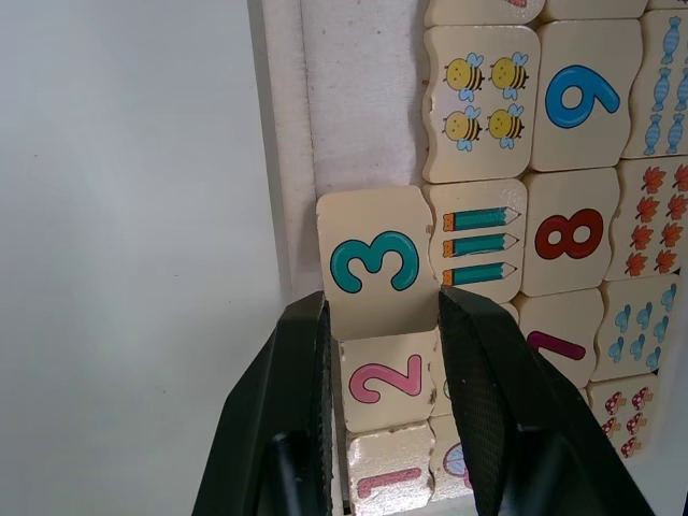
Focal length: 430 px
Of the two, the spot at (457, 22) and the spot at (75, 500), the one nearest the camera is the spot at (457, 22).
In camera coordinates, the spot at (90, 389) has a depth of 0.11m.
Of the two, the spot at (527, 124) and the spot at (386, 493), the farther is the spot at (386, 493).
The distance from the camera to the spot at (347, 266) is 0.10m.
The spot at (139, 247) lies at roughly 0.10m from the camera.
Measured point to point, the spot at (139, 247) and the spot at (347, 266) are 0.05m apart.
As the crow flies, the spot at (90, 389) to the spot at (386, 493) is 0.09m.
